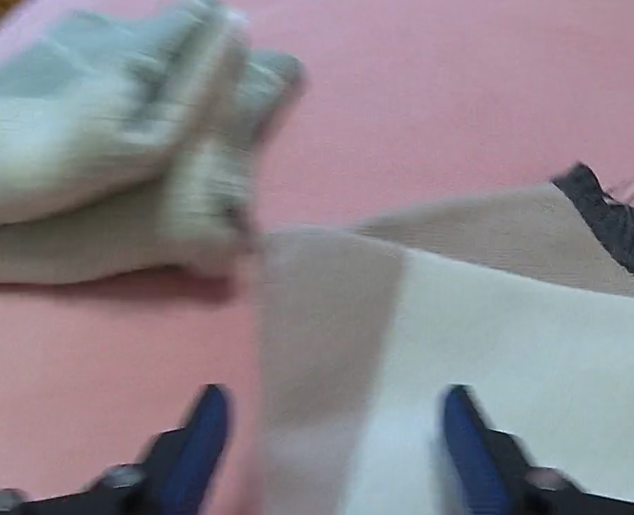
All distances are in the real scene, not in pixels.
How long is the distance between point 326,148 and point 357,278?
9.9 centimetres

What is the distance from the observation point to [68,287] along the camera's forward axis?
19.8cm

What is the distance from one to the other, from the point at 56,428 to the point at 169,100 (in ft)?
0.510

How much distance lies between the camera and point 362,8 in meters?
0.349

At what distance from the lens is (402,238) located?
7.43 inches

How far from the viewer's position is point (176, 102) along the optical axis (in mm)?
174

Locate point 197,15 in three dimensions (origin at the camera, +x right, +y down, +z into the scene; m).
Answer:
(-0.078, -0.157, 0.239)

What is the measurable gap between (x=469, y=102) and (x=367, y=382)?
0.666 feet

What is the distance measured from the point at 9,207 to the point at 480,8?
1.374 feet

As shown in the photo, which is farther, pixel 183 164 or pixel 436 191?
pixel 436 191

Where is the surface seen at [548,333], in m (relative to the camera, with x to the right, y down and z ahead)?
(0.096, 0.030, 0.158)

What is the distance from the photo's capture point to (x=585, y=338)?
153mm

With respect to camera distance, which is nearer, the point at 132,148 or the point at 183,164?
the point at 132,148

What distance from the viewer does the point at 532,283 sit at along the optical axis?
172 mm

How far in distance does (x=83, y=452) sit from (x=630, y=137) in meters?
0.382

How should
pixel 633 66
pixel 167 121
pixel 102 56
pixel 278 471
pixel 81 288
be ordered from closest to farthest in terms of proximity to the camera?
1. pixel 278 471
2. pixel 167 121
3. pixel 81 288
4. pixel 102 56
5. pixel 633 66

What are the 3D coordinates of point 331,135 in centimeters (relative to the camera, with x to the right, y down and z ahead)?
(0.8, -7.3, 25.0)

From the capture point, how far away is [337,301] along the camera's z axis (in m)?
0.172

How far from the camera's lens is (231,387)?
0.166 metres

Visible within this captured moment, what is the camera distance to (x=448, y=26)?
32.4cm

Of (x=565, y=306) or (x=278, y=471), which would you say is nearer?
(x=278, y=471)

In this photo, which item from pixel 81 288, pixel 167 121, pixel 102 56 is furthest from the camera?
pixel 102 56

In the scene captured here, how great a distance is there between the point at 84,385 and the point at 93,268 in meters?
0.055
